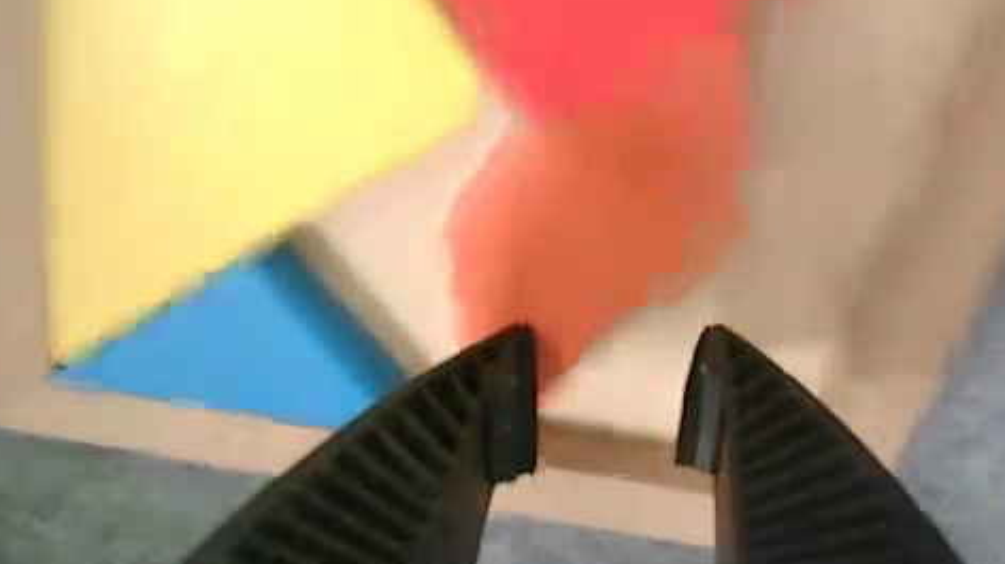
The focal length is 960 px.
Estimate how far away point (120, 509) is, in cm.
14.5
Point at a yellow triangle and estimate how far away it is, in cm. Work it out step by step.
Position in the image: (250, 54)
Endpoints: (45, 26), (447, 19)
Size in the image = sqrt((447 - 45)**2 + (26 - 19)**2) = 402 px
Real size ~ 4.5 cm
Depth = focal length * real size / size in the image = 960 * 4.5 / 402 = 10.7 cm
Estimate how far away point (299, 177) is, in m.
0.112
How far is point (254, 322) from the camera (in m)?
0.121
